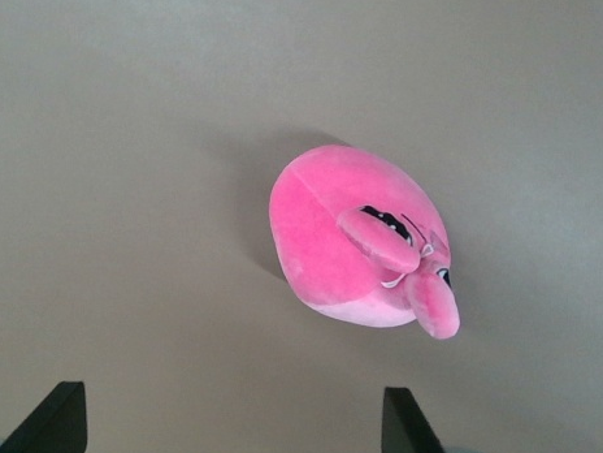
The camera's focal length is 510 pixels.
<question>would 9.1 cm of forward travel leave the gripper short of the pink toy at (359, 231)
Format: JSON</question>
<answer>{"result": true}</answer>
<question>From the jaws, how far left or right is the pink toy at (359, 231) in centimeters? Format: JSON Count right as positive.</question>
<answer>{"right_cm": 7.5}</answer>
